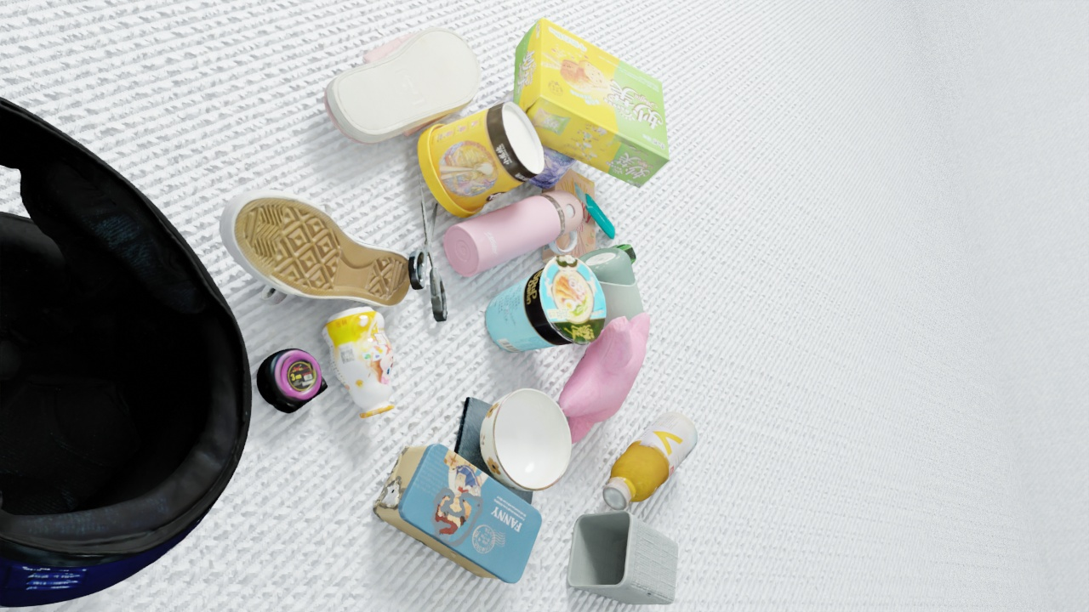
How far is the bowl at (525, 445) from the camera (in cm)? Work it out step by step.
Opposite edges: (525, 388), (525, 490)
True span across the line of sight ≈ 11.7 cm
Span in the image = 490 - 388 = 102 px
Focal length ≈ 780 px
Distance = focal length · true span / span in the image = 780 · 11.7 / 102 = 89.5 cm
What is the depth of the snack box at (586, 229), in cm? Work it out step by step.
Opposite edges: (571, 169), (546, 261)
True span across the line of sight ≈ 13.7 cm
Span in the image = √((571 - 546)² + (261 - 169)²) = 95 px
Distance = focal length · true span / span in the image = 780 · 13.7 / 95 = 112.5 cm
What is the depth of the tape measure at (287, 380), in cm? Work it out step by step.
Opposite edges: (263, 398), (316, 360)
True span across the line of sight ≈ 6.2 cm
Span in the image = √((316 - 263)² + (398 - 360)²) = 65 px
Distance = focal length · true span / span in the image = 780 · 6.2 / 65 = 74.4 cm
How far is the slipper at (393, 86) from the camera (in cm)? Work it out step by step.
Opposite edges: (332, 122), (473, 52)
True span across the line of sight ≈ 19.0 cm
Span in the image = √((473 - 332)² + (122 - 52)²) = 157 px
Distance = focal length · true span / span in the image = 780 · 19.0 / 157 = 94.4 cm
